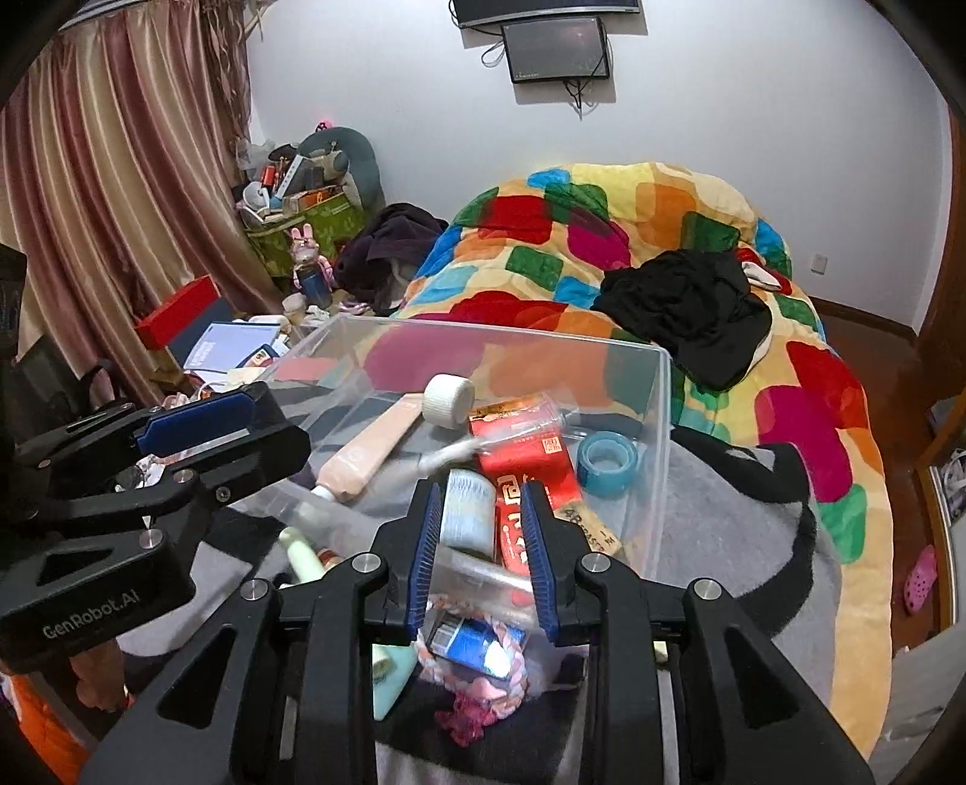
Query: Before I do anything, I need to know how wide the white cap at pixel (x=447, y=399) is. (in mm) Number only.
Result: 35
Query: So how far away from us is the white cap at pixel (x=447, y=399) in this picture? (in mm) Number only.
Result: 253
